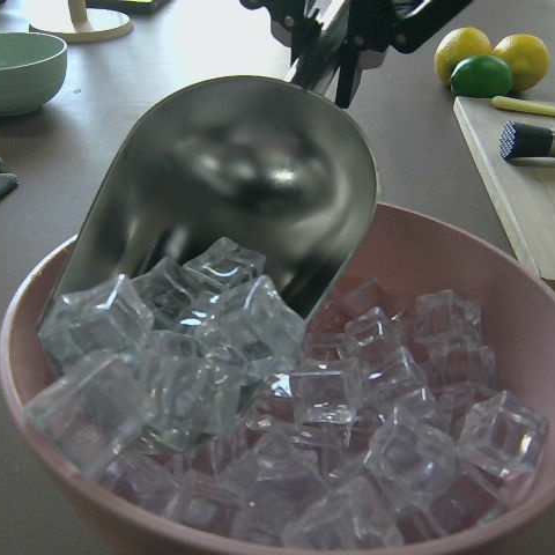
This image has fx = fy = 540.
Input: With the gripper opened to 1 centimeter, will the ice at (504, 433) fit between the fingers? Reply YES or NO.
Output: NO
